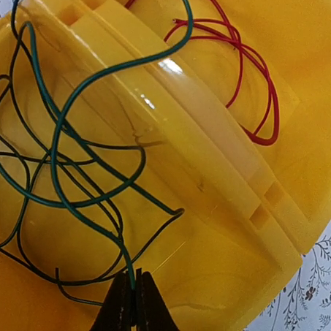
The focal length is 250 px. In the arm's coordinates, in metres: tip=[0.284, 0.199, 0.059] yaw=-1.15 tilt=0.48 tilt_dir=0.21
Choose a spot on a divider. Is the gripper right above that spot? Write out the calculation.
Divider: pixel (186, 119)
Where the gripper would land: (122, 245)
Gap right in the picture ~ 0.014 m
Gap up in the picture ~ 0.061 m
Picture right, in the arm's axes = (cos(yaw), sin(yaw)) = (cos(-1.15), sin(-1.15)) = (0.408, -0.913)
Picture up, in the arm's axes = (-sin(yaw), cos(yaw)) = (0.913, 0.408)
Move = gap right * picture right + gap up * picture up = 0.014 * (0.408, -0.913) + 0.061 * (0.913, 0.408) = (0.061, 0.012) m
Goal = tip + move = (0.284, 0.199) + (0.061, 0.012) = (0.345, 0.211) m
Length of the move = sqrt(0.061**2 + 0.012**2) = 0.062 m
Lined up (within 0.02 m)? 0.062 >= 0.02, so no
